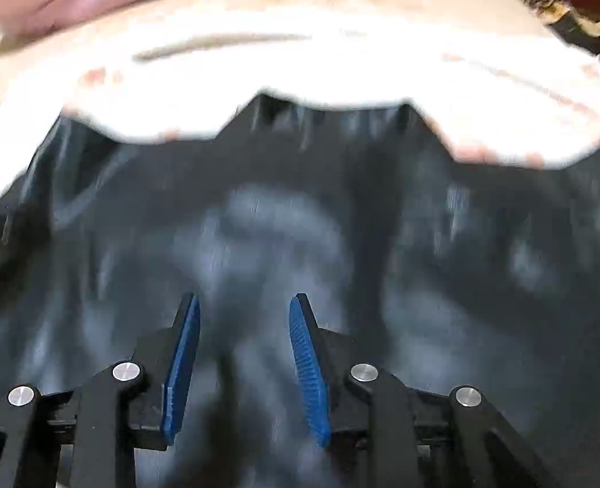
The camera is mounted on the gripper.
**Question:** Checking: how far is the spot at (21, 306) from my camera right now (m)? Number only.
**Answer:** 0.162

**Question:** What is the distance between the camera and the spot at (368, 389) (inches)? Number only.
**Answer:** 2.9

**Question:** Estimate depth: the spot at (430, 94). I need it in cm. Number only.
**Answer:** 34.0

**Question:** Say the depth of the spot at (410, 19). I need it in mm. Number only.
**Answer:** 515

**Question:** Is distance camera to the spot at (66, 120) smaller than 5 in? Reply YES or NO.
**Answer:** NO

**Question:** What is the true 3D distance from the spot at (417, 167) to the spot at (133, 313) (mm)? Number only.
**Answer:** 190

